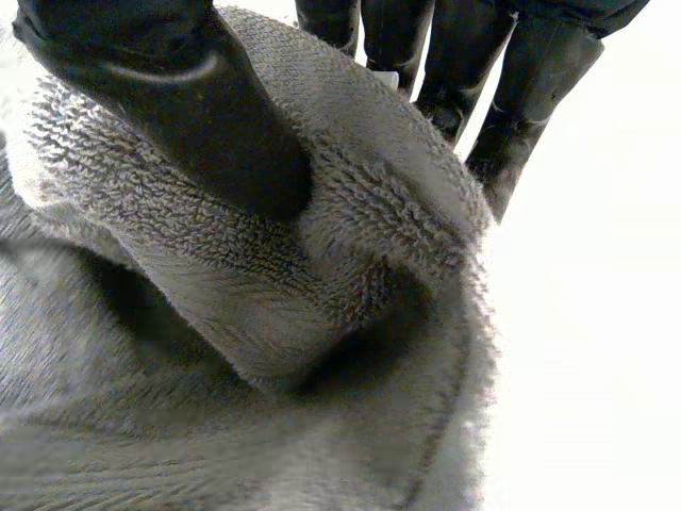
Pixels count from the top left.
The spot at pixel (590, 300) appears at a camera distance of 0.552 meters.
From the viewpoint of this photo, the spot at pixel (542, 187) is 0.561 meters away.
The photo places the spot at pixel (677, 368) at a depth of 0.519 meters.
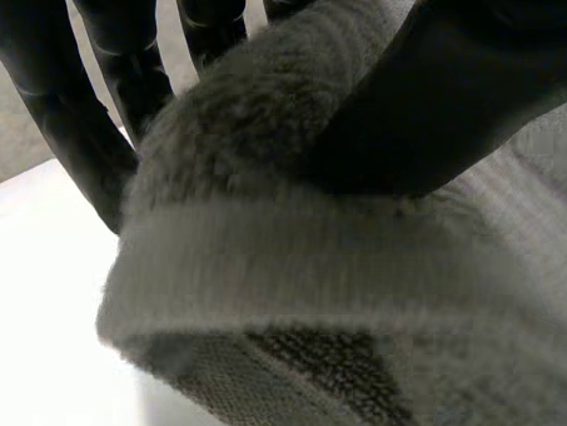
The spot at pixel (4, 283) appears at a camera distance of 0.351 meters.
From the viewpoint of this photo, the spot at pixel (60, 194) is 0.483 meters away.
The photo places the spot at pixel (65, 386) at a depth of 0.238 meters.
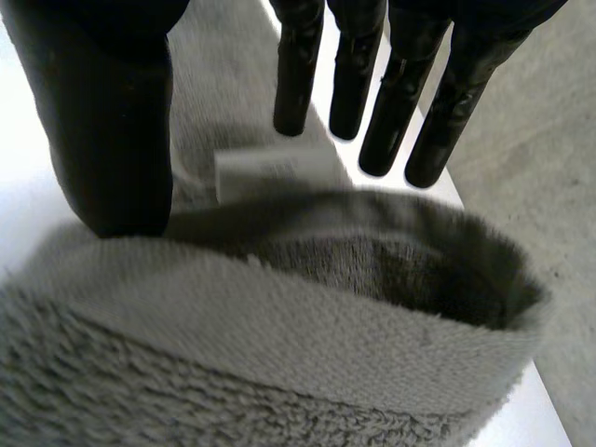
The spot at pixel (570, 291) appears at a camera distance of 0.512 meters.
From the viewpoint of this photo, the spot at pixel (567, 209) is 0.522 meters away.
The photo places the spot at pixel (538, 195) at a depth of 0.549 meters.
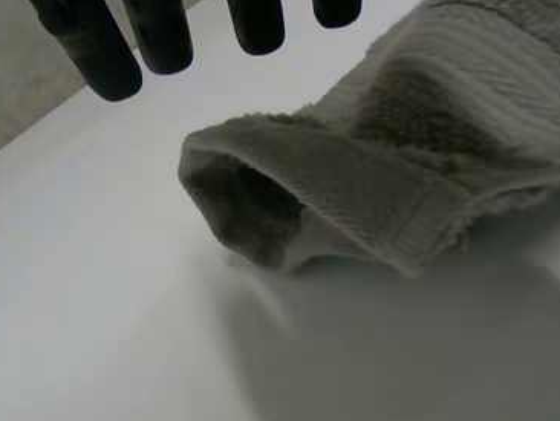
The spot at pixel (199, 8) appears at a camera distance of 0.637 meters.
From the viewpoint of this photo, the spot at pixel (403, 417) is 0.169 meters away.
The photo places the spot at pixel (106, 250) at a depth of 0.330 meters.
